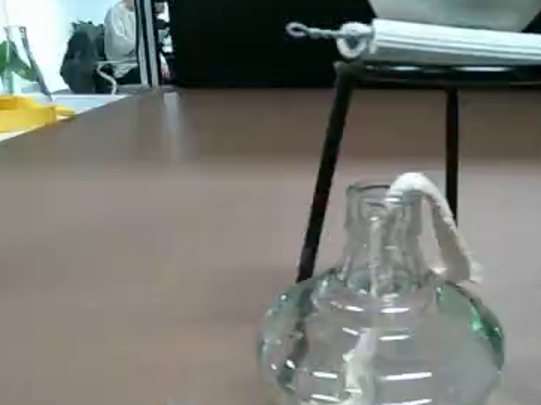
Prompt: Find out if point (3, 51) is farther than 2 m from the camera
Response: no

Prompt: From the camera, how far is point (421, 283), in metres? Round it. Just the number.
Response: 0.16

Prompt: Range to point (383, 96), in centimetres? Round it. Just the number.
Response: 120

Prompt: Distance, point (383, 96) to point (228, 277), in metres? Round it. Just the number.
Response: 0.94

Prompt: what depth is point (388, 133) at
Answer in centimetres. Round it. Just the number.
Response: 79

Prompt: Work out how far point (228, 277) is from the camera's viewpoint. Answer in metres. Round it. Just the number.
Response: 0.34

